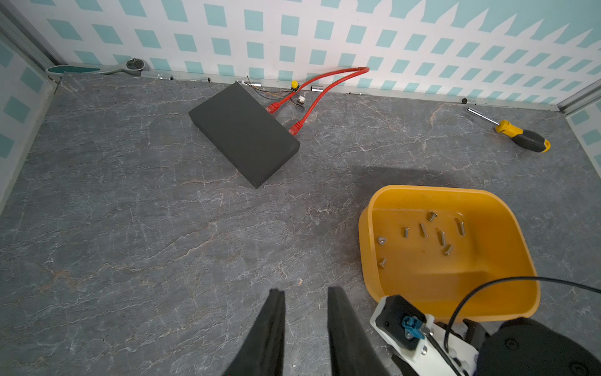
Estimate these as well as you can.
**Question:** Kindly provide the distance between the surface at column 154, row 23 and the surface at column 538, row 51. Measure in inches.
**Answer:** 29.4

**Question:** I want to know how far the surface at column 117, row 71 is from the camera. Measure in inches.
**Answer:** 14.6

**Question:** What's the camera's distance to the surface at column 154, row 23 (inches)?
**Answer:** 13.2

